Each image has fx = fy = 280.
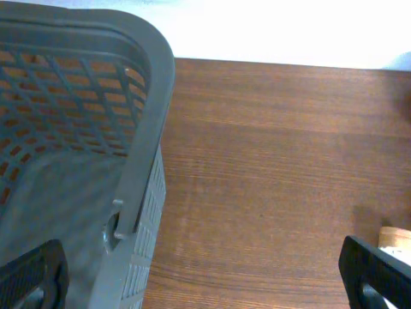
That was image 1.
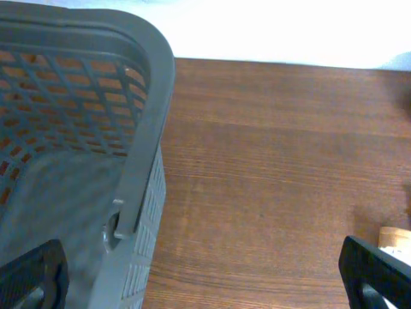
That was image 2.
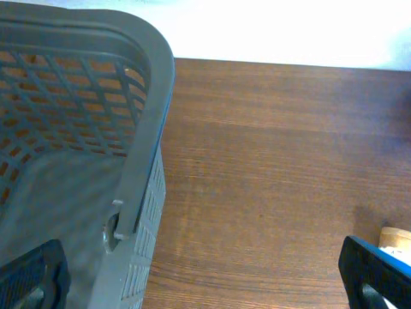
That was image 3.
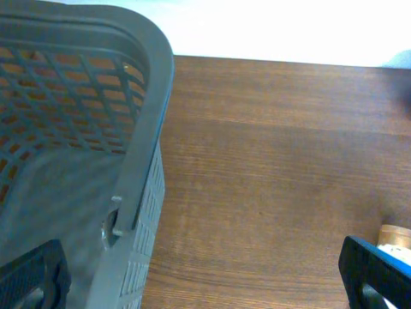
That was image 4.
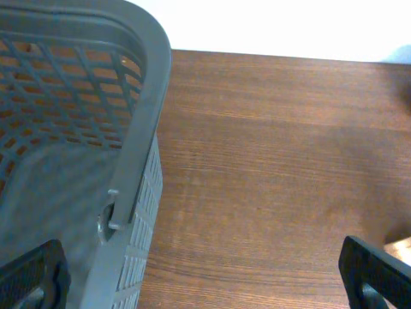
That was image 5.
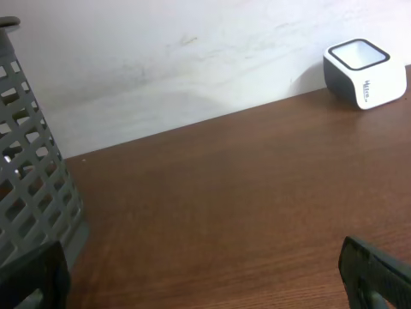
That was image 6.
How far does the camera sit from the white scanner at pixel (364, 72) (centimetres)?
45.1cm

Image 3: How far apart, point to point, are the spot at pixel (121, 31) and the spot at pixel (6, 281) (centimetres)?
19.4cm

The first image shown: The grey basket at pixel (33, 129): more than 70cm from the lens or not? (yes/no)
no

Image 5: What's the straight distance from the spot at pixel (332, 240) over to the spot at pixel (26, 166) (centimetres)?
49.6cm

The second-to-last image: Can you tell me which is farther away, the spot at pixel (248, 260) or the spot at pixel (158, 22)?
the spot at pixel (248, 260)

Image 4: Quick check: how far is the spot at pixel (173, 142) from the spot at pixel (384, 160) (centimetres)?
36.1cm

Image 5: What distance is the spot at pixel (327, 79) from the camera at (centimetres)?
53.0cm

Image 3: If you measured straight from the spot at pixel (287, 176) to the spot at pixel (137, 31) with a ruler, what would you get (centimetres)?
33.6cm

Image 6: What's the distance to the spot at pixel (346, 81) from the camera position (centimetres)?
46.8cm

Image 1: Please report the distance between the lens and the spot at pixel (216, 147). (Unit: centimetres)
48.8cm

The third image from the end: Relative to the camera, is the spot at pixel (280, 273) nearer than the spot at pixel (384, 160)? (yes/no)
yes

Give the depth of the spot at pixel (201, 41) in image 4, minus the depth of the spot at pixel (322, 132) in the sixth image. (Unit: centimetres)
8.7cm

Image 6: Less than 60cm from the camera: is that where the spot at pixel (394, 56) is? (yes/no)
yes

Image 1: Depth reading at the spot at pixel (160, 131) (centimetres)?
18.1cm

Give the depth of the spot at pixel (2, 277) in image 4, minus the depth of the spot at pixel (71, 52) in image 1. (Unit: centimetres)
-17.7cm

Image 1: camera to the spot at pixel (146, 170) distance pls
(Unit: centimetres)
16.8cm

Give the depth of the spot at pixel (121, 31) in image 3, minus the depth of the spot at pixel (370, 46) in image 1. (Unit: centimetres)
-28.4cm

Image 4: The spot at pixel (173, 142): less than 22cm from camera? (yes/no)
no

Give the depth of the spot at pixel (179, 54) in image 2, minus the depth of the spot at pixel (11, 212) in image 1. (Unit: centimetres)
14.9cm

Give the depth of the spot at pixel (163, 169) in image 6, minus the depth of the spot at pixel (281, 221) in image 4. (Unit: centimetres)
7.3cm

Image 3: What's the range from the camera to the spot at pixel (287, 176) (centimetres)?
46.1cm

